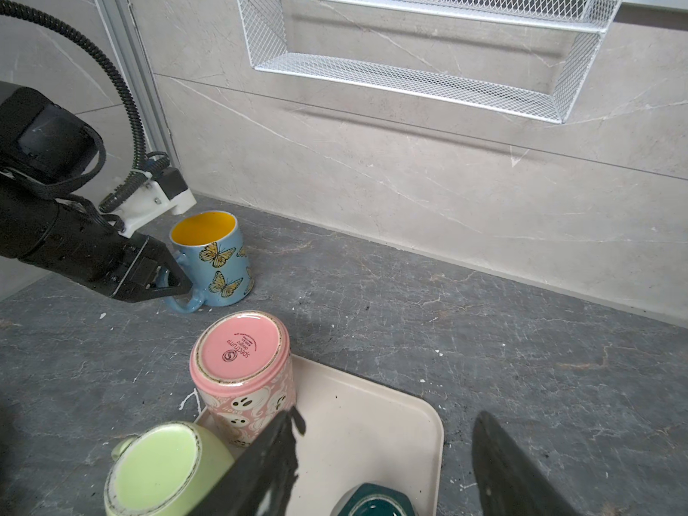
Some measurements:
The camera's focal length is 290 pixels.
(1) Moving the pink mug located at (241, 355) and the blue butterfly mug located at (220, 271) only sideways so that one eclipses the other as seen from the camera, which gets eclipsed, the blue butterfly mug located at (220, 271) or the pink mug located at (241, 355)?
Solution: the blue butterfly mug
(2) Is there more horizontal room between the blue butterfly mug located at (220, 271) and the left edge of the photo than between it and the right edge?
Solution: no
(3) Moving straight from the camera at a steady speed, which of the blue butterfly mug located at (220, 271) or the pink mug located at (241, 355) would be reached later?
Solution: the blue butterfly mug
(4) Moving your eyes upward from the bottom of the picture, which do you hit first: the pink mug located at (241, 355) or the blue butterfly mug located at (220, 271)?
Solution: the pink mug
